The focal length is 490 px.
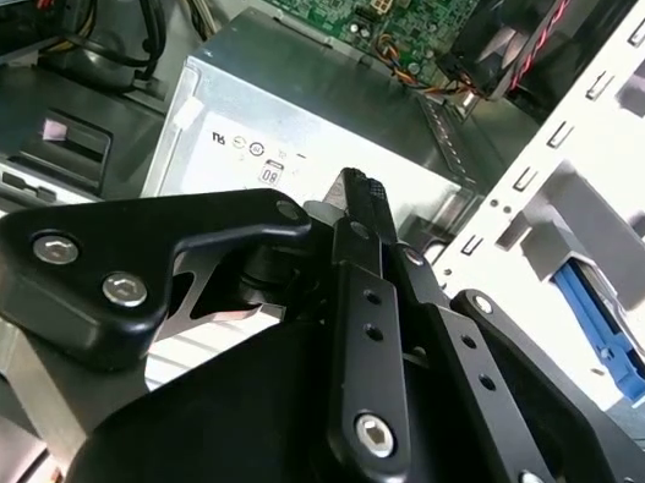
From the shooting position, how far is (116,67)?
339mm

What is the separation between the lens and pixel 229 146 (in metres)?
0.213

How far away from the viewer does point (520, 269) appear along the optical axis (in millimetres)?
438

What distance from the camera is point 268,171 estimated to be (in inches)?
8.62

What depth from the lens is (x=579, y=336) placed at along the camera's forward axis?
19.00 inches

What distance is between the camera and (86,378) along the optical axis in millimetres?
70

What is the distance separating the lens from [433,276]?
120 mm

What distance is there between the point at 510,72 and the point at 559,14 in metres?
0.027

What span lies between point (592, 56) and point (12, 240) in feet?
0.628

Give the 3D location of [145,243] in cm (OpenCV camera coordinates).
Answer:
(-3.1, 0.0, 8.3)

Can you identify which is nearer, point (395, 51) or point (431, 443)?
point (431, 443)

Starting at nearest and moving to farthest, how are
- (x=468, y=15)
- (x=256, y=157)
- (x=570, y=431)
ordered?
(x=570, y=431) < (x=256, y=157) < (x=468, y=15)

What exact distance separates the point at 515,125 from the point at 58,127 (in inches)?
8.24

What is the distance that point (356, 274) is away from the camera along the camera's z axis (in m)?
0.097

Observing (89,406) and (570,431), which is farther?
(570,431)

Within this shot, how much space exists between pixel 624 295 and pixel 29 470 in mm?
449

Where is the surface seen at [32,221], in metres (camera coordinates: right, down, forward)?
(-0.047, -0.003, 0.077)

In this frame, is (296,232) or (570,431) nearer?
(570,431)

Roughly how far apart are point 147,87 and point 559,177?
1.058ft

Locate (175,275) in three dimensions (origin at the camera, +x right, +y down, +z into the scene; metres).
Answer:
(-0.029, 0.007, 0.095)

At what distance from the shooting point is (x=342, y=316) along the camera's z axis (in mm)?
84

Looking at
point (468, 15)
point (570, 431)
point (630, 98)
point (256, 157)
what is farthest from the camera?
point (630, 98)

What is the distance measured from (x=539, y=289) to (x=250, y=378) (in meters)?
0.433
